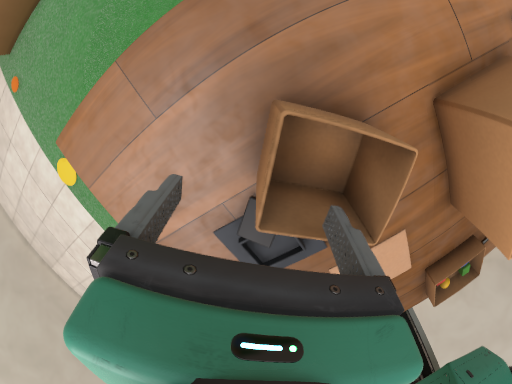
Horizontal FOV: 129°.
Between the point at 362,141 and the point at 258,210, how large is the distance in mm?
163

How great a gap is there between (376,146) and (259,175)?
13.1 centimetres

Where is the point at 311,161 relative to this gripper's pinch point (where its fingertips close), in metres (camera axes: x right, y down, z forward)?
(0.067, -0.045, 0.104)

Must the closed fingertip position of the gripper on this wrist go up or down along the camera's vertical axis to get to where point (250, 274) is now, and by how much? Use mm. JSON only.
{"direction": "down", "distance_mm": 20}

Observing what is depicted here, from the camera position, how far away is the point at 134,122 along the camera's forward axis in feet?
0.820

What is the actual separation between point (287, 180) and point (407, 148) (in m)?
0.155

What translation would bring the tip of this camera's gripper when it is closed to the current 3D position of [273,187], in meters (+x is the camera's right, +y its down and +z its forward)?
(0.020, -0.013, 0.098)

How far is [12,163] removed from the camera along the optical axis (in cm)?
109.7

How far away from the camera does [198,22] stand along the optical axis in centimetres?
19.7

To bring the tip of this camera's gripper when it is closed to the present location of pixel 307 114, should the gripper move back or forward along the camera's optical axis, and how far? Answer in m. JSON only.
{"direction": "back", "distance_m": 0.020}

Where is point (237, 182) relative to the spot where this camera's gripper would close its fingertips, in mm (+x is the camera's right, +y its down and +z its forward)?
(-24, -20, 123)

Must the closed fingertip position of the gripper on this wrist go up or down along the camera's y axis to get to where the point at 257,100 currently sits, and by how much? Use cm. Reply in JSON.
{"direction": "up", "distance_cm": 11.0}

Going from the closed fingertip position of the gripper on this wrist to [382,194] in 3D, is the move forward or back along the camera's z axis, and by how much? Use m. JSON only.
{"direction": "forward", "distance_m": 0.031}

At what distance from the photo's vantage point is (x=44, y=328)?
3.983 feet

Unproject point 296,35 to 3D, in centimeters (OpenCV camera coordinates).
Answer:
(4.4, -17.1, 20.5)

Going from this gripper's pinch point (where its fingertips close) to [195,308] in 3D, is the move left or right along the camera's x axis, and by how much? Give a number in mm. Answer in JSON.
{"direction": "left", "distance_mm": 17}

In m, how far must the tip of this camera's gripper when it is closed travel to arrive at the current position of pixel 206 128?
0.136

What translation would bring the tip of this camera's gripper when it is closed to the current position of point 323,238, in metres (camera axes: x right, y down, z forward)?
(0.059, 0.033, 0.025)

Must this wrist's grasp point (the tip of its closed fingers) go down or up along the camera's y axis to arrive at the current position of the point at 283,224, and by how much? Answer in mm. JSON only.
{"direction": "down", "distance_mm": 21}

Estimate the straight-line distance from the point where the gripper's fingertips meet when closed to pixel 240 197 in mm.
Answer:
134
